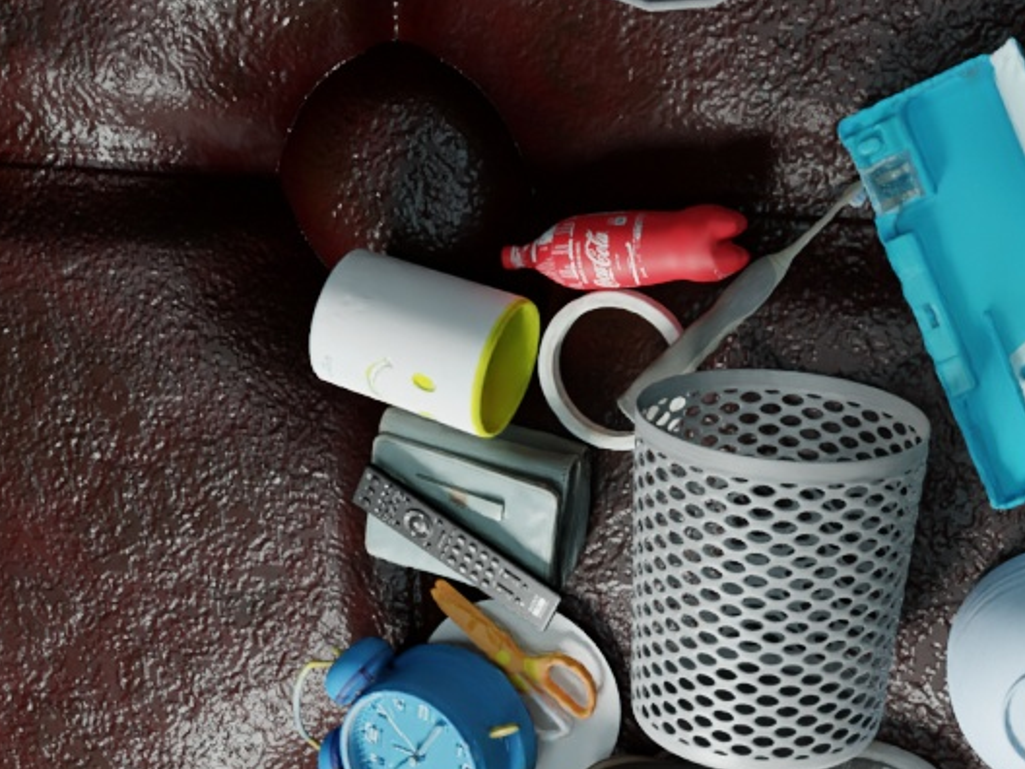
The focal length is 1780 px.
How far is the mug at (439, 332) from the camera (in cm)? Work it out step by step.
Edges: (315, 304), (532, 377)
Actual span parallel to the image plane ≈ 13.1 cm
Apparent span = √((532 - 315)² + (377 - 304)²) = 229 px
Distance = focal length × actual span / apparent span = 1780 × 13.1 / 229 = 101.8 cm
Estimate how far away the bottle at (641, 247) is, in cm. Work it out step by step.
Edges: (503, 266), (744, 249)
Actual span parallel to the image plane ≈ 13.5 cm
Apparent span = √((744 - 503)² + (266 - 249)²) = 242 px
Distance = focal length × actual span / apparent span = 1780 × 13.5 / 242 = 99.3 cm
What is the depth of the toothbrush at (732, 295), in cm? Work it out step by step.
Edges: (626, 415), (860, 183)
Actual span parallel to the image plane ≈ 18.3 cm
Apparent span = √((860 - 626)² + (415 - 183)²) = 330 px
Distance = focal length × actual span / apparent span = 1780 × 18.3 / 330 = 98.7 cm
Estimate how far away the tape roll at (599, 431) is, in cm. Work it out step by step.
Edges: (638, 291), (576, 438)
Actual span parallel to the image plane ≈ 9.3 cm
Apparent span = √((638 - 576)² + (438 - 291)²) = 160 px
Distance = focal length × actual span / apparent span = 1780 × 9.3 / 160 = 103.5 cm
